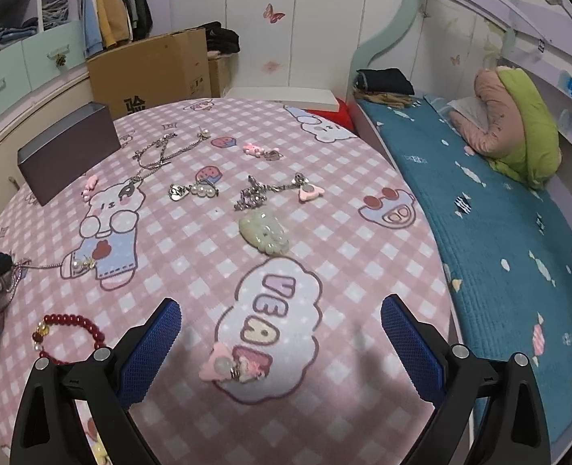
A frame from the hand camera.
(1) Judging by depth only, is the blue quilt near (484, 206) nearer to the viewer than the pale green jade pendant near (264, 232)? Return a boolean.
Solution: false
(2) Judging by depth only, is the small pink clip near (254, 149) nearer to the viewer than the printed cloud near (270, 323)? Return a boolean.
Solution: false
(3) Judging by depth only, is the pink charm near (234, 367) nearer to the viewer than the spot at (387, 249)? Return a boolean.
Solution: true
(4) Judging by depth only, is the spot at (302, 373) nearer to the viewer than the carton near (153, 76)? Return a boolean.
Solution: true
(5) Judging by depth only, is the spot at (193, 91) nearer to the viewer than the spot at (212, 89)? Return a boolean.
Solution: true
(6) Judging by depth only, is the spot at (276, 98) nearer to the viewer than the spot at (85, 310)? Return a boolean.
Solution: false
